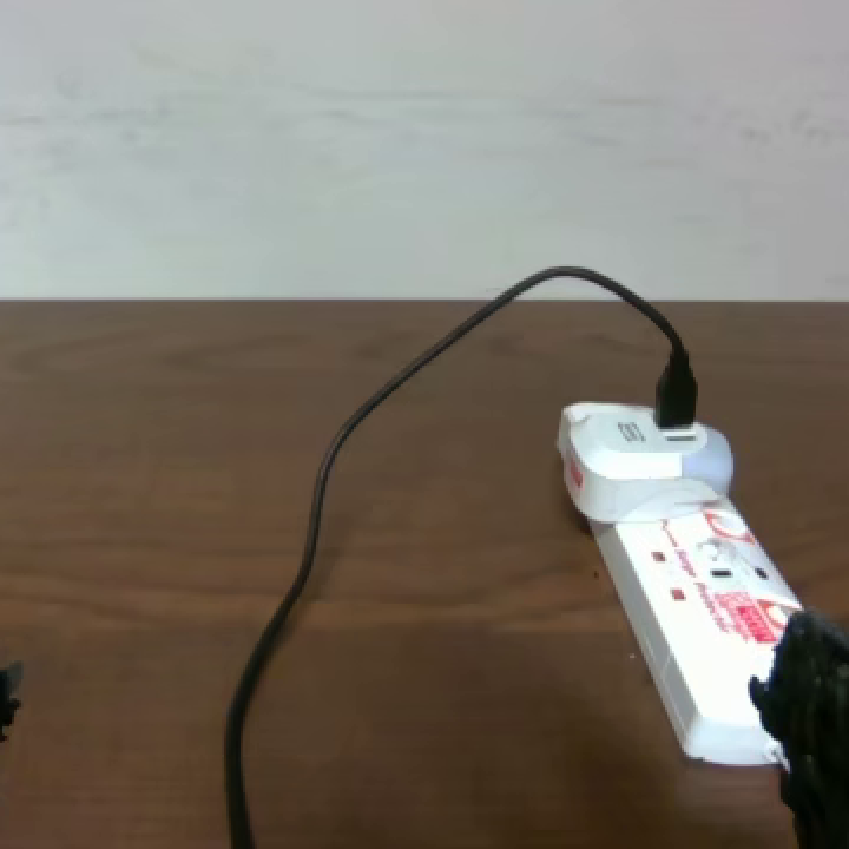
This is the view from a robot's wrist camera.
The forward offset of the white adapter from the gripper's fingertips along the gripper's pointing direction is 17.5 centimeters.
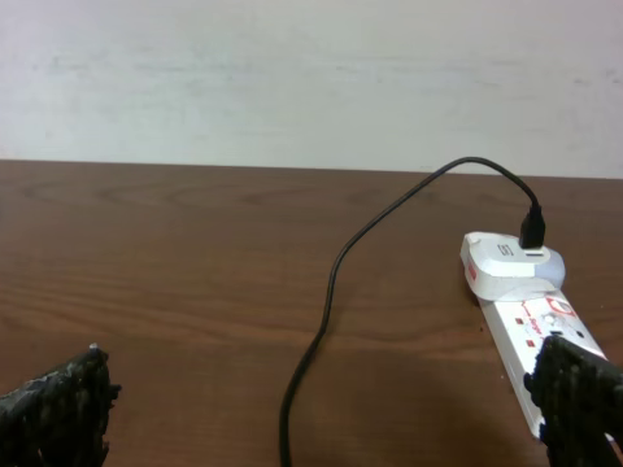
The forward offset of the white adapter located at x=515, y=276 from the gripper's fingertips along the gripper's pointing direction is 20.3 centimeters.
